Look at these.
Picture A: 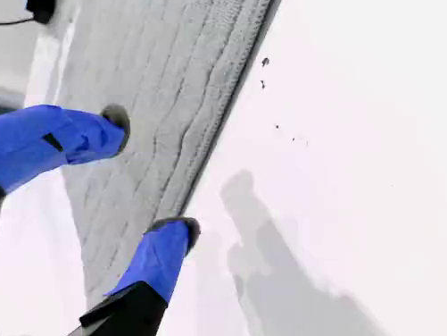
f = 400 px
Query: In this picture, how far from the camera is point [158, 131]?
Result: Approx. 22.2cm.
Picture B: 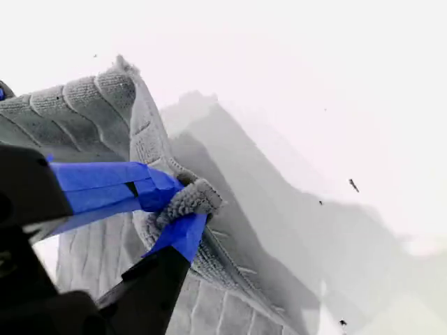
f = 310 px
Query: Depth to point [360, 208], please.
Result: Approx. 17.8cm.
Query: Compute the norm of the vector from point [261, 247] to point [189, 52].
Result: Approx. 14.4cm.
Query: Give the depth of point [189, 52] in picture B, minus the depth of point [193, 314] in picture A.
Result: 5.6cm.
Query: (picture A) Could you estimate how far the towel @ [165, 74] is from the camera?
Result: Approx. 22.7cm.
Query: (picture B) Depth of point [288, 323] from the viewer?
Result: Approx. 21.0cm.
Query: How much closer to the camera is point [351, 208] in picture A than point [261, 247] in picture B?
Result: 10.1cm.
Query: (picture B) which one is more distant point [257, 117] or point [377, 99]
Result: Point [257, 117].
